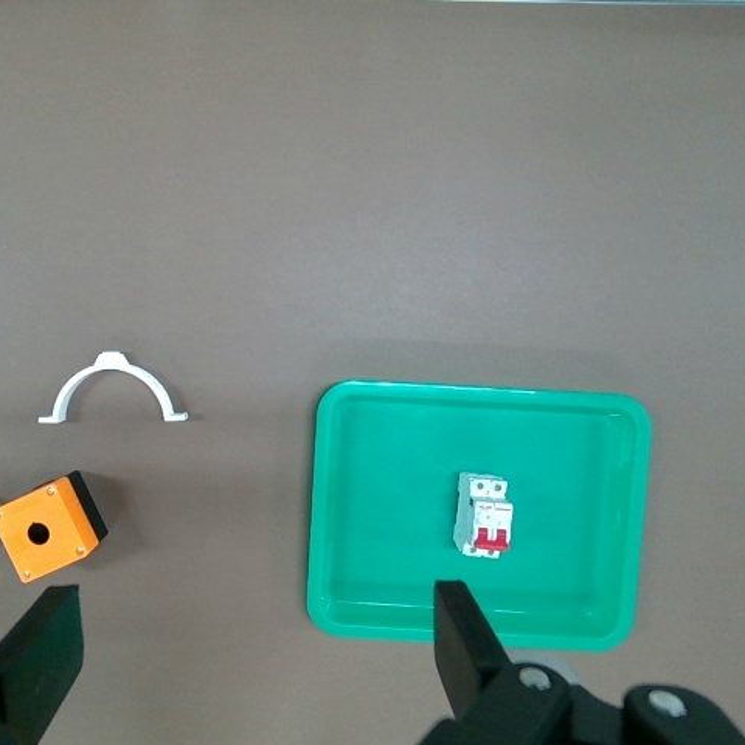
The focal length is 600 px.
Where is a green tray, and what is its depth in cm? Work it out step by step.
Location: (388, 514)
Opposite edges: (311, 506), (641, 525)
Size in the image = √((641 - 311)² + (525 - 506)²) = 331 px
Actual size ≈ 33.2 cm
Distance from the camera = focal length · actual size / size in the image = 600 · 33.2 / 331 = 60.2 cm
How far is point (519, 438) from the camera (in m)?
0.620
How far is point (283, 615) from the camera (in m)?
0.638
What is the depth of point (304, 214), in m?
0.611
